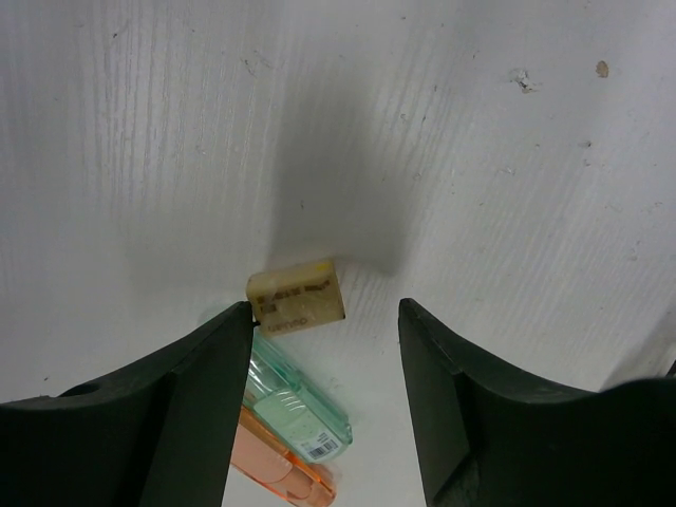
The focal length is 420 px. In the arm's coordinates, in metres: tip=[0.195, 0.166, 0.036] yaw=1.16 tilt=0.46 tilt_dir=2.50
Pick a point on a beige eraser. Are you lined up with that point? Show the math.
Beige eraser: at (297, 296)
Spot straight below the gripper: (324, 305)
Offset right in the image: about -0.009 m
Offset up in the image: about 0.004 m
Image right, in the arm's axes = (cos(yaw), sin(yaw)) = (cos(1.16), sin(1.16)) = (0.399, 0.917)
Image up, in the arm's axes = (-sin(yaw), cos(yaw)) = (-0.917, 0.399)
Move = offset right * image right + offset up * image up = -0.009 * (0.399, 0.917) + 0.004 * (-0.917, 0.399) = (-0.007, -0.007) m
New position = tip + move = (0.195, 0.166) + (-0.007, -0.007) = (0.188, 0.159) m
Distance to move = sqrt((-0.007)^2 + (-0.007)^2) = 0.010 m
Lined up (within 0.02 m)? 0.010 < 0.02, so yes
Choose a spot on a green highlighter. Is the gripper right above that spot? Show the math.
Green highlighter: at (299, 406)
Spot straight below the gripper: (324, 305)
Offset right in the image: about -0.012 m
Offset up in the image: about -0.050 m
Image right, in the arm's axes = (cos(yaw), sin(yaw)) = (cos(1.16), sin(1.16)) = (0.399, 0.917)
Image up, in the arm's axes = (-sin(yaw), cos(yaw)) = (-0.917, 0.399)
Move = offset right * image right + offset up * image up = -0.012 * (0.399, 0.917) + (-0.050) * (-0.917, 0.399) = (0.041, -0.031) m
New position = tip + move = (0.195, 0.166) + (0.041, -0.031) = (0.236, 0.135) m
Distance to move = sqrt(0.041^2 + (-0.031)^2) = 0.051 m
Lined up (within 0.02 m)? 0.051 >= 0.02, so no
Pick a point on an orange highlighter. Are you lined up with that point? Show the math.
Orange highlighter: at (278, 465)
Spot straight below the gripper: (324, 305)
Offset right in the image: about -0.024 m
Offset up in the image: about -0.083 m
Image right, in the arm's axes = (cos(yaw), sin(yaw)) = (cos(1.16), sin(1.16)) = (0.399, 0.917)
Image up, in the arm's axes = (-sin(yaw), cos(yaw)) = (-0.917, 0.399)
Move = offset right * image right + offset up * image up = -0.024 * (0.399, 0.917) + (-0.083) * (-0.917, 0.399) = (0.067, -0.055) m
New position = tip + move = (0.195, 0.166) + (0.067, -0.055) = (0.262, 0.111) m
Distance to move = sqrt(0.067^2 + (-0.055)^2) = 0.087 m
Lined up (within 0.02 m)? 0.087 >= 0.02, so no
